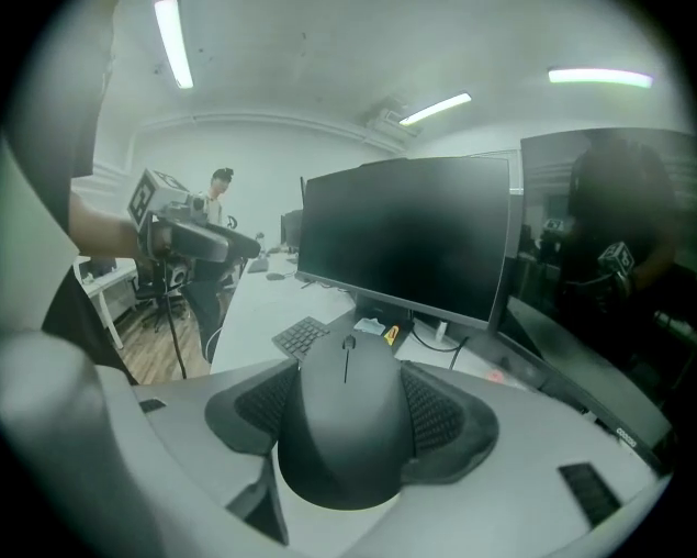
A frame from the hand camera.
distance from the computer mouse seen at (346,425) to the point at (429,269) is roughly 30 centimeters
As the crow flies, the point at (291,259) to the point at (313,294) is 88 centimeters.
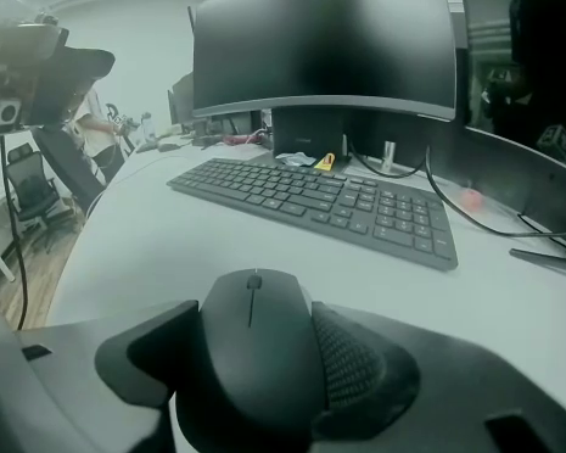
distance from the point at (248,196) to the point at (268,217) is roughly 4 centimeters
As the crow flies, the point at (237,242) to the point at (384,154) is 37 centimeters.
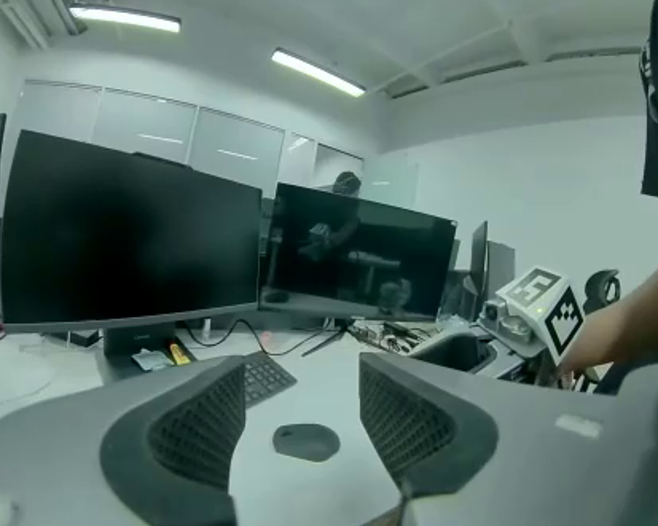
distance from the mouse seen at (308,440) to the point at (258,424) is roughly 9 centimeters
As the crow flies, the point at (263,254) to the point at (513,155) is 300 centimeters.
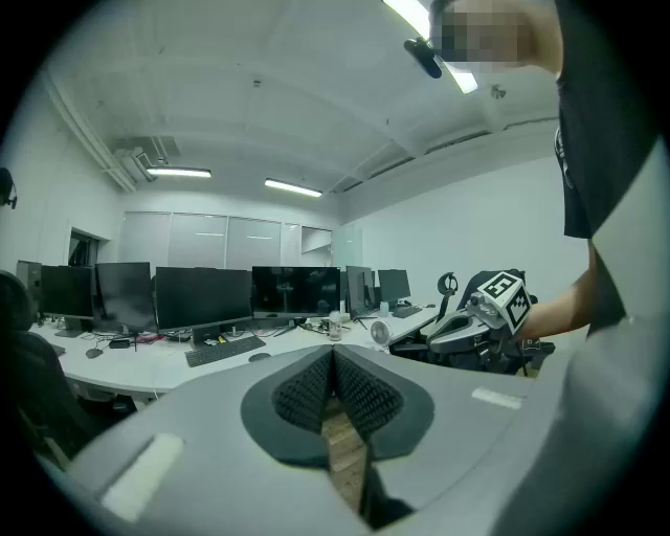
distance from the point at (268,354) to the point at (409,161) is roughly 380 centimeters
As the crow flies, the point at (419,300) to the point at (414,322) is 166 centimeters.
